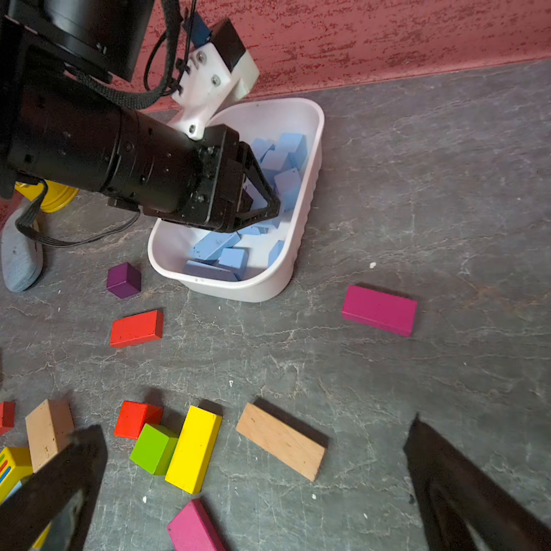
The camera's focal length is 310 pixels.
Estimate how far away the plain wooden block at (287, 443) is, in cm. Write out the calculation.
Physical size ≈ 7.3 cm
Opposite edges: (242, 414), (319, 465)
Size in the image = √((319 − 242)² + (465 − 414)²) = 92 px
Depth = focal length × physical size / size in the image = 310 × 7.3 / 92 = 24.6 cm
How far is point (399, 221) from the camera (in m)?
0.33
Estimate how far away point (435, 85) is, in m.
0.40
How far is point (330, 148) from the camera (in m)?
0.41
